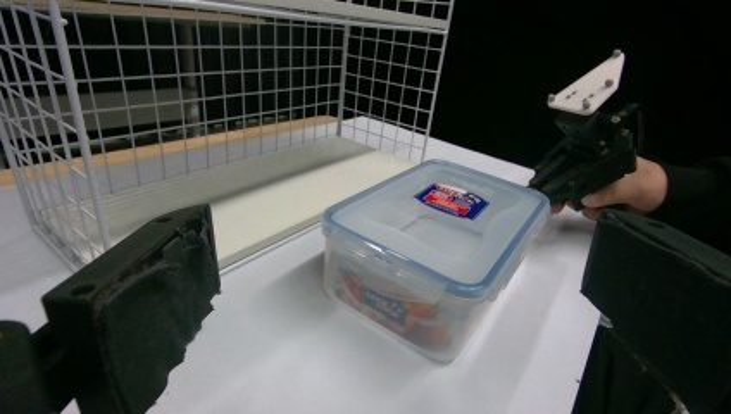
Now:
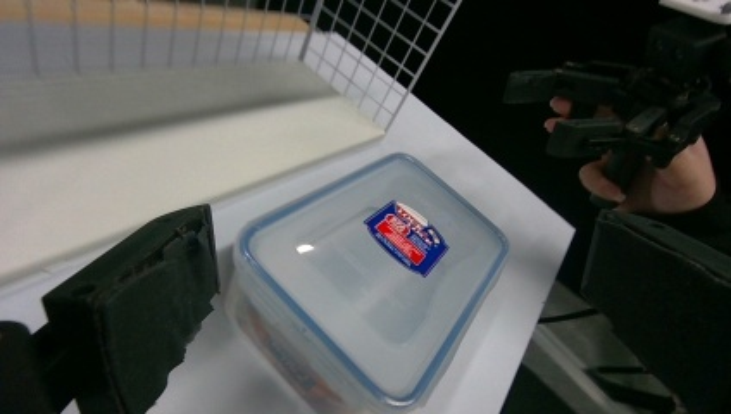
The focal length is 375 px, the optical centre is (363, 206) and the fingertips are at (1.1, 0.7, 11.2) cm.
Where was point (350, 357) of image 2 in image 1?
[424, 266]
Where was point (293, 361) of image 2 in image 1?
[386, 298]
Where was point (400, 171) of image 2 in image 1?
[435, 168]
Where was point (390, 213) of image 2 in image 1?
[433, 189]
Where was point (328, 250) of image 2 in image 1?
[391, 214]
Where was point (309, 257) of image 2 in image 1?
[378, 219]
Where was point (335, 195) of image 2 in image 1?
[387, 186]
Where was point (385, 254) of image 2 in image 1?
[436, 211]
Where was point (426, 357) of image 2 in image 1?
[489, 263]
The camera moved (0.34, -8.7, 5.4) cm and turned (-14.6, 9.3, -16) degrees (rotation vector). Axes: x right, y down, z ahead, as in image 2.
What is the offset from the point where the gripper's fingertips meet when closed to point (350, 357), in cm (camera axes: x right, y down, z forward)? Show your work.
Match in image 1: (424, 266)
Lens distortion: small
Without the rotation = (424, 266) rotated by (14.6, -9.3, 16) degrees = (357, 176)
Disparity in y = 176 - 357 = -181 px
Pixels from centre = 176 - 206 = -30 px
Depth = (focal length * move down - pixels from centre * move ahead) / disparity = (375 * (-8.7) - (-30) * 5.4) / (-181) = (-3262.5 - (-162)) / (-181) = -3100.5 / (-181) = 17.1 cm
Right of the camera = (x - centre x) * depth / focal length = (350 - 363) * 17.1 / 375 = -0.6 cm
Down from the camera = (y - centre y) * depth / focal length = (357 - 206) * 17.1 / 375 = 6.9 cm
From the fingertips = (right, down, depth) - fingertips = (-0.6, 6.9, 17.1) - (1.1, 0.7, 11.2) = (-1.7, 6.2, 5.9) cm
Between the fingers? no
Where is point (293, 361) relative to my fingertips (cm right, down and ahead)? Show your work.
Match in image 1: (386, 298)
Lens distortion: small
Without the rotation = (386, 298) rotated by (14.6, -9.3, 16) degrees = (313, 196)
Disparity in y = 196 - 361 = -165 px
Pixels from centre = 196 - 206 = -10 px
Depth = (focal length * move down - pixels from centre * move ahead) / disparity = (375 * (-8.7) - (-10) * 5.4) / (-165) = (-3262.5 - (-54)) / (-165) = -3208.5 / (-165) = 19.4 cm
Right of the camera = (x - centre x) * depth / focal length = (293 - 363) * 19.4 / 375 = -3.6 cm
Down from the camera = (y - centre y) * depth / focal length = (361 - 206) * 19.4 / 375 = 8.0 cm
From the fingertips = (right, down, depth) - fingertips = (-3.6, 8.0, 19.4) - (1.1, 0.7, 11.2) = (-4.7, 7.3, 8.2) cm
Between the fingers? no
